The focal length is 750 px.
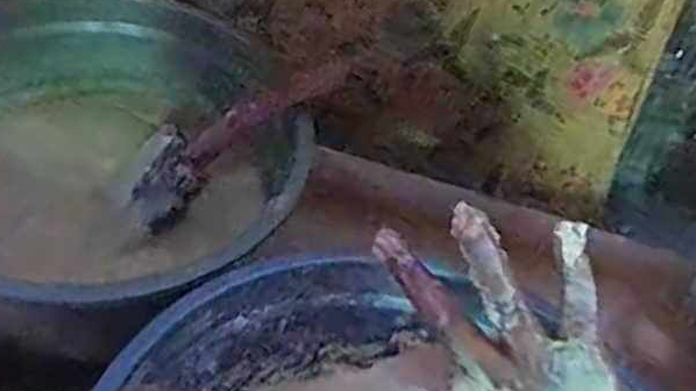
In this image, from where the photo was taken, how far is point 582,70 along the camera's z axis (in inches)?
34.33

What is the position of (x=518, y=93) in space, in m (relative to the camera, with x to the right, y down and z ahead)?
(0.193, -0.120, 0.894)

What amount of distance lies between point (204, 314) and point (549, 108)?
52.1cm

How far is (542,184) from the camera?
953 millimetres

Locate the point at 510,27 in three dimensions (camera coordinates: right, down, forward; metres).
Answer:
(0.175, -0.188, 0.844)

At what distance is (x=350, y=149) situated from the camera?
966 mm

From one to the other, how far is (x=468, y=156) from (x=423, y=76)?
0.12 metres

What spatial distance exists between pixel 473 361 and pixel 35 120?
24.29 inches

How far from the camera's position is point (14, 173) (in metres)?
0.74

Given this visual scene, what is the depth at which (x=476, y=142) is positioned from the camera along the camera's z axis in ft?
3.07

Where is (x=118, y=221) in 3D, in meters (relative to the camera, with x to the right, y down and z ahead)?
(-0.221, 0.024, 0.699)

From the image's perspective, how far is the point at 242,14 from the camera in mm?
894

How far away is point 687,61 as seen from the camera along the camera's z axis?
96.5cm

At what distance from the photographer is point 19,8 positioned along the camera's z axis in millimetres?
788

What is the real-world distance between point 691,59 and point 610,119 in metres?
0.15

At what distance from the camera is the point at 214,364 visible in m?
0.59
